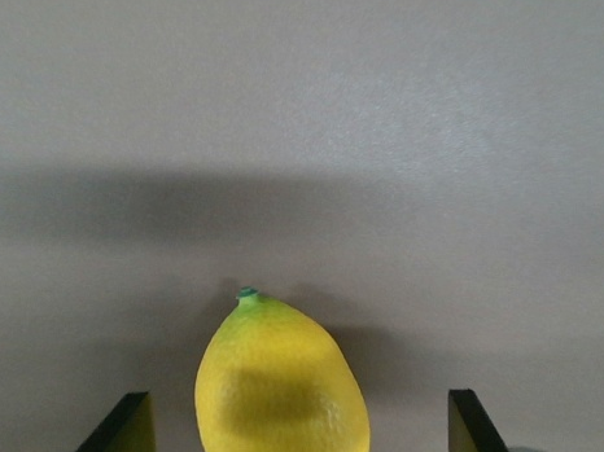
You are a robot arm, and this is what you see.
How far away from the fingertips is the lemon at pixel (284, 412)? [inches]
0.4 in

